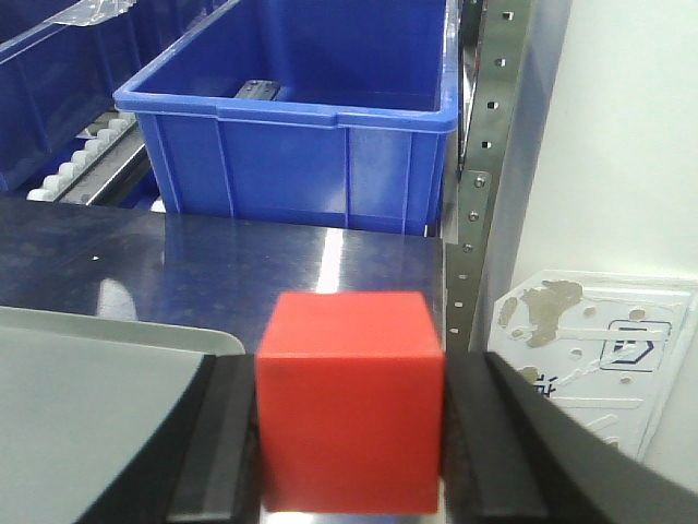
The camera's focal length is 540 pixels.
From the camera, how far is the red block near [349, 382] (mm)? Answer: 95 millimeters
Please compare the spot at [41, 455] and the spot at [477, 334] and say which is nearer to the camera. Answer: the spot at [41, 455]
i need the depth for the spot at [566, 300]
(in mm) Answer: 833 millimeters
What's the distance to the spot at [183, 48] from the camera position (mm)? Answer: 662 millimeters
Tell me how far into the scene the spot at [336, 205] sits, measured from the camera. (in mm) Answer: 597 millimeters
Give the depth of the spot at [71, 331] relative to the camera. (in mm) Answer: 436 millimeters
